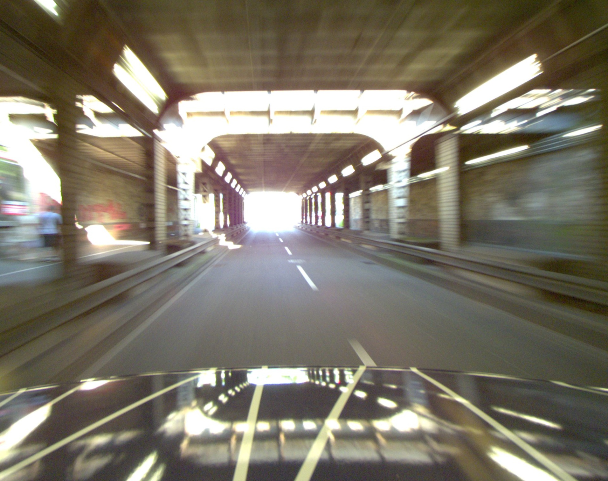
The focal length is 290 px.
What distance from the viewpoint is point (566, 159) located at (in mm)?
11803

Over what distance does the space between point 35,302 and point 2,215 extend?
9.10 m

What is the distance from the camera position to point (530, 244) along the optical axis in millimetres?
13368

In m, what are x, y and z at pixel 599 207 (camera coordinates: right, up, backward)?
(4.07, 0.48, -4.67)

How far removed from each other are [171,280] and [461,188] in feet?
24.9

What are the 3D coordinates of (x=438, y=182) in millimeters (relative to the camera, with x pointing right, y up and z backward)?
(8277, 3753, -19603)

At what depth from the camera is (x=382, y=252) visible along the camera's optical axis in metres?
11.3

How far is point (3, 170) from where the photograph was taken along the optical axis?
8299 mm

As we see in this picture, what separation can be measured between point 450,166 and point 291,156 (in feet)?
28.3

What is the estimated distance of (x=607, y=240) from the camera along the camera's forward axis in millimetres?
4646

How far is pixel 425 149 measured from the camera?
1458 centimetres

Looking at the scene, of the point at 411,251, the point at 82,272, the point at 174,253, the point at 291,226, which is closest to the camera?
the point at 82,272

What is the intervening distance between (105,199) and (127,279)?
13.3m

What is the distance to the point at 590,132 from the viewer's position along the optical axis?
4653 millimetres

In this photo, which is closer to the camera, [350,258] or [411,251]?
[411,251]

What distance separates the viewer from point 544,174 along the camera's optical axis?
41.4 feet

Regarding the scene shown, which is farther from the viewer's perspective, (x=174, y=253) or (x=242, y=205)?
(x=242, y=205)

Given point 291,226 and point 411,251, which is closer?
point 411,251

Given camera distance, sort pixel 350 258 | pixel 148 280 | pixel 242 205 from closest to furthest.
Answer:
1. pixel 148 280
2. pixel 350 258
3. pixel 242 205

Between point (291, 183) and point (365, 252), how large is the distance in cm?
1801

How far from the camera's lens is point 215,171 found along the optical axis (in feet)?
46.7

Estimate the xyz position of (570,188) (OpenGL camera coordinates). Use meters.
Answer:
(9.40, 1.93, -11.78)

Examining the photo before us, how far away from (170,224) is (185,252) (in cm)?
1925
